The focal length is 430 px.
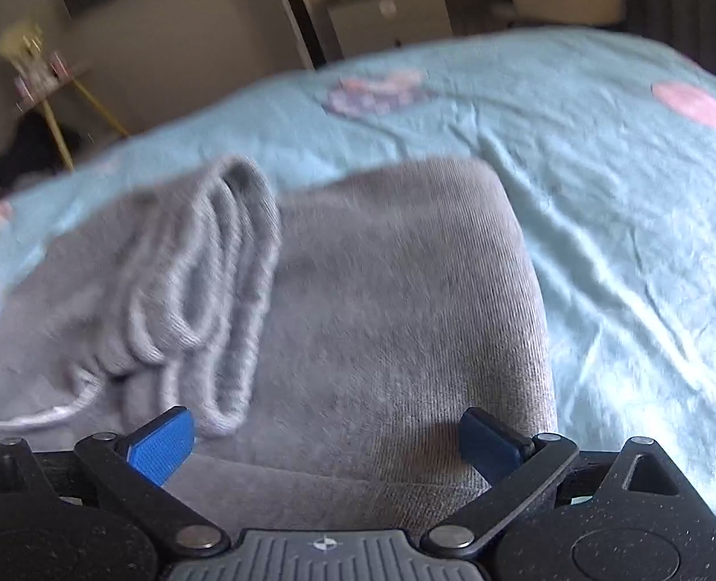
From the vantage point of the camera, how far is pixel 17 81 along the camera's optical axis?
1270 mm

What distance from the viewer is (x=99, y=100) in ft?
5.630

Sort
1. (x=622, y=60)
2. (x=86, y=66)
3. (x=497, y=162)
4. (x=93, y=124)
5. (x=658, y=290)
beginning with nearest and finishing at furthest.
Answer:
(x=658, y=290) < (x=497, y=162) < (x=622, y=60) < (x=86, y=66) < (x=93, y=124)

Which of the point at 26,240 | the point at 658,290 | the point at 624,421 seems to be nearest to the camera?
the point at 624,421

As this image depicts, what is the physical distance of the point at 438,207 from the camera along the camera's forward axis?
0.736 feet

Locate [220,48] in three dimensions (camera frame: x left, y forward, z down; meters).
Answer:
(0.594, 1.650, -1.105)

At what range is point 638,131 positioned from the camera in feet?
0.965

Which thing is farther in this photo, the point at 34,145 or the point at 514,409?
the point at 34,145

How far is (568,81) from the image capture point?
382 mm

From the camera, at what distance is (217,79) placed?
1.743m

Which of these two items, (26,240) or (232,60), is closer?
(26,240)

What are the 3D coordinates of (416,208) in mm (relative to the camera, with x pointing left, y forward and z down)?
(-32, 229, -44)

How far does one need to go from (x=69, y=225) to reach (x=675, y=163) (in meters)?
0.679

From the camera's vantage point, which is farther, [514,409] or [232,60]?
[232,60]

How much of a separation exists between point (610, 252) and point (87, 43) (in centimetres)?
225.8

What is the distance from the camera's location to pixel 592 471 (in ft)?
0.266

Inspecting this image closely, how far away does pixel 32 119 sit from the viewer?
1583 mm

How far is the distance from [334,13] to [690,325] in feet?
4.709

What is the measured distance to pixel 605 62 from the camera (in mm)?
404

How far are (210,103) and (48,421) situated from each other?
1.996 m

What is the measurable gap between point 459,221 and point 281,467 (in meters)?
0.143

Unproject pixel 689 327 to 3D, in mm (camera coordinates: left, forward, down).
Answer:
(-168, 169, 16)

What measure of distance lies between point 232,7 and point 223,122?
4.770 ft
